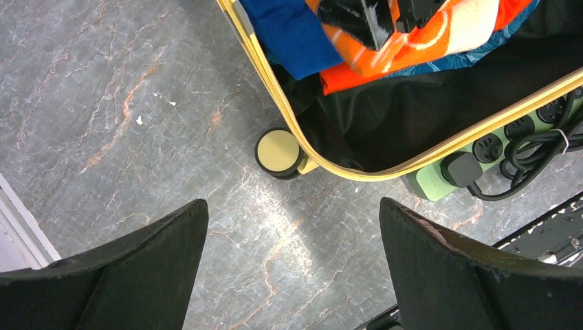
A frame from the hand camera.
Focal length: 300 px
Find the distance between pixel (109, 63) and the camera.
Looks like 36.6 centimetres.
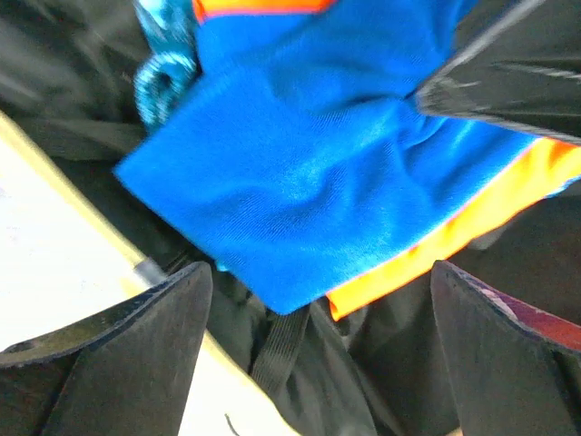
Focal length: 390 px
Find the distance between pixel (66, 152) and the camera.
Looks like 22.1 centimetres.
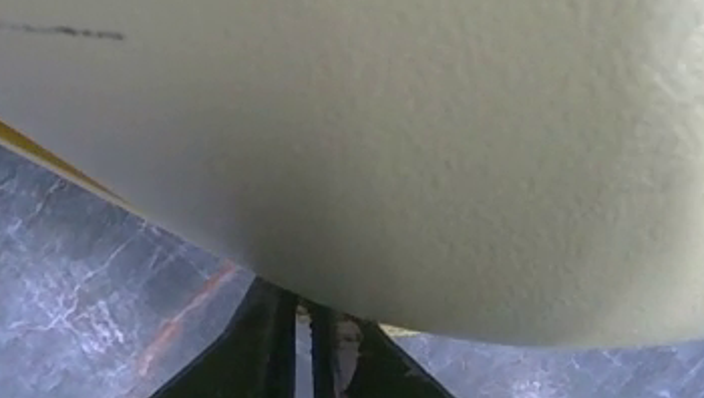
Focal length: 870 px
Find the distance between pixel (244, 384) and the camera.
Looks like 9.1 centimetres.
